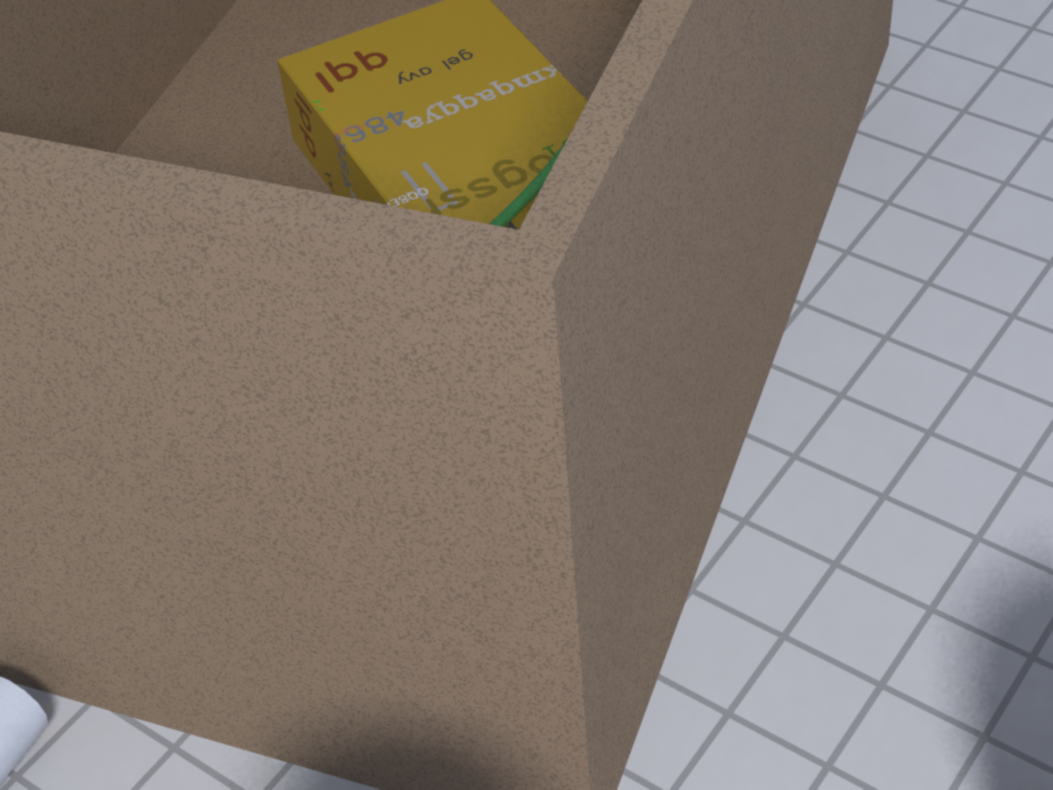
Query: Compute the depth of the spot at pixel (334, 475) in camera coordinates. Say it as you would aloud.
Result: forty-one centimetres
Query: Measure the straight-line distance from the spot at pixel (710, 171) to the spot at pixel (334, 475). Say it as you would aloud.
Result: thirteen centimetres
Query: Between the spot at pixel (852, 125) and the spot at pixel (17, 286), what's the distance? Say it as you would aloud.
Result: thirty-nine centimetres
